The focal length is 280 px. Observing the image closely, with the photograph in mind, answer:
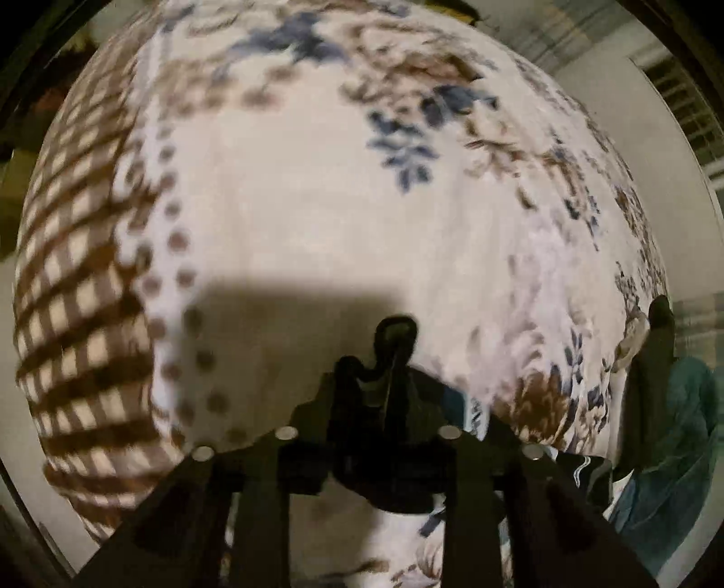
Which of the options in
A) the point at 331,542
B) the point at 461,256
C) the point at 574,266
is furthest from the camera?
the point at 574,266

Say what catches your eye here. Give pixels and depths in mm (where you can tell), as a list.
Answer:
- teal garment (678, 430)
- floral bedcover (316, 204): 147 mm
- dark sweater (588, 475)

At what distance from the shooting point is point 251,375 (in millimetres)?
125

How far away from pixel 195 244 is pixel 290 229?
0.051m

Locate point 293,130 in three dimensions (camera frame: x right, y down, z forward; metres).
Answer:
(-0.044, -0.113, 0.146)

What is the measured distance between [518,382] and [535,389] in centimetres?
2.9

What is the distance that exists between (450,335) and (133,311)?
7.19 inches

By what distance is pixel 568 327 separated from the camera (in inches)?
9.45

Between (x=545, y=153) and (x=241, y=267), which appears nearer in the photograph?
(x=241, y=267)

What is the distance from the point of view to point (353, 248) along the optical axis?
0.498 feet

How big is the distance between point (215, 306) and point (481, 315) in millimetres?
166

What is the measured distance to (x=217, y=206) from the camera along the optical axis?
12.5 centimetres

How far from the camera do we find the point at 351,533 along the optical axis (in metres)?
0.132

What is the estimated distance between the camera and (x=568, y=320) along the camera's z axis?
0.790ft

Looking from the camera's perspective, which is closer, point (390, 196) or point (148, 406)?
point (148, 406)

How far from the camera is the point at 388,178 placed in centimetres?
16.7

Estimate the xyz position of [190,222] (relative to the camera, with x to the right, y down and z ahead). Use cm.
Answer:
(-8.9, -4.6, 11.9)

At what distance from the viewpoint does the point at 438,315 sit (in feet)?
0.552
